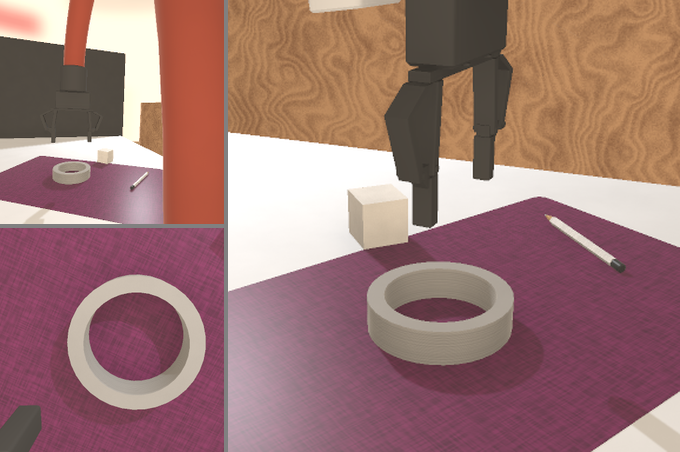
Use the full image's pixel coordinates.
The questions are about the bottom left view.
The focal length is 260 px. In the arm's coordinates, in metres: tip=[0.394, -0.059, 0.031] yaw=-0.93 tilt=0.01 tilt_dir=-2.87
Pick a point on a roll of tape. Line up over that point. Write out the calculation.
Roll of tape: pixel (140, 389)
Where the gripper would land: (132, 349)
Offset right in the picture ≈ 0.005 m
Offset up in the picture ≈ -0.026 m
Picture right, in the arm's axes = (cos(yaw), sin(yaw)) = (cos(-0.93), sin(-0.93)) = (0.598, -0.802)
Picture up, in the arm's axes = (-sin(yaw), cos(yaw)) = (0.802, 0.598)
Move = offset right × picture right + offset up × picture up = 0.005 × (0.598, -0.802) + (-0.026) × (0.802, 0.598) = (-0.018, -0.020) m
New position = tip + move = (0.394, -0.059) + (-0.018, -0.020) = (0.376, -0.079) m
Length of the move = √((-0.018)² + (-0.020)²) = 0.027 m
Lined up before moving (within 0.02 m)? 0.027 ≥ 0.02, so no
